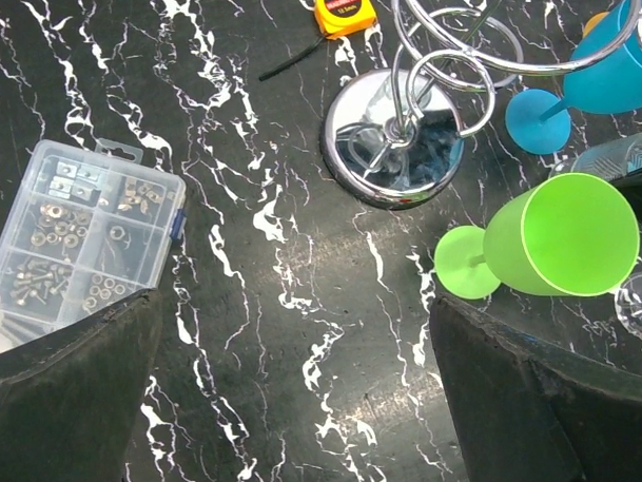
Please determine whether point (x=136, y=357) is closer to the camera than point (x=208, y=327). Write 1 for yes and 0 for no.
Answer:
1
Please determine whether point (x=409, y=459) is closer to the camera than point (x=540, y=123). Write 1 for yes and 0 for no.
Answer:
1
Please determine whether point (x=297, y=310) is closer to the camera than point (x=560, y=16). Write 1 for yes and 0 for no.
Answer:
1
Please tell me the depth of point (x=260, y=164) as seen from the camera. A rough figure will do.
Answer:
46 cm.
Any idea how far point (x=208, y=327) is from point (x=260, y=164)? A rough figure will do.
Answer:
17 cm.
Give the 3D distance separating point (x=136, y=357) and point (x=409, y=459). A rough figure will do.
Answer:
37 cm.
how far away is point (x=297, y=310) from point (x=560, y=16)
A rough figure will do.
Answer:
45 cm.
